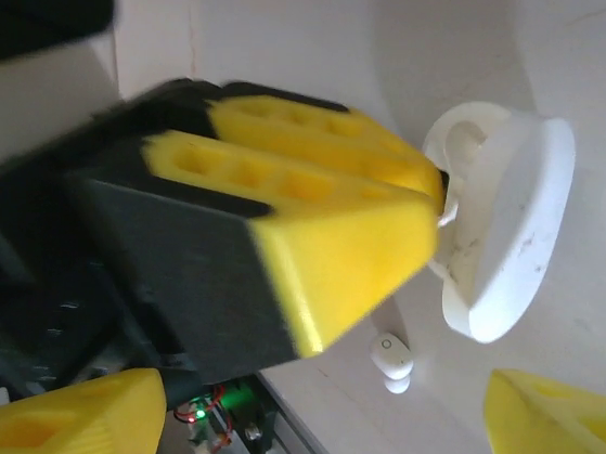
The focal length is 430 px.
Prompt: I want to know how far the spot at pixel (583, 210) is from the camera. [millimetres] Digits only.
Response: 121

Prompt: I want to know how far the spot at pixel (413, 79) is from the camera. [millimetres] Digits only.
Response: 162

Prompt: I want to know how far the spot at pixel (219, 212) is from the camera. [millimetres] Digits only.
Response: 76

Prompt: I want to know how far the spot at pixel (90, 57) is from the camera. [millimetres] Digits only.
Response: 493

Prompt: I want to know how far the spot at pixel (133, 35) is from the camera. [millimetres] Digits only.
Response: 409

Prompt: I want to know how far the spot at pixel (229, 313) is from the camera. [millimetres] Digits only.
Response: 90

